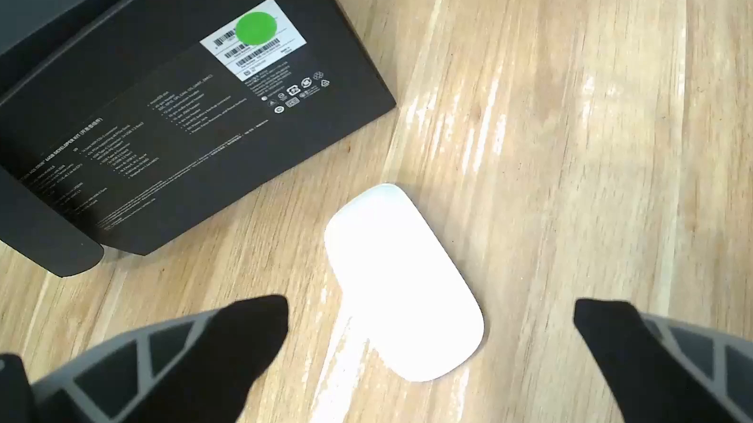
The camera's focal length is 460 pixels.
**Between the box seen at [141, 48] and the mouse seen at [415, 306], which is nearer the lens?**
The closer one is the box.

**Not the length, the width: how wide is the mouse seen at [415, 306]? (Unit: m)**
0.063 meters or so.

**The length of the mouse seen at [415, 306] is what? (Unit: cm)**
Approximately 11.3 centimeters.

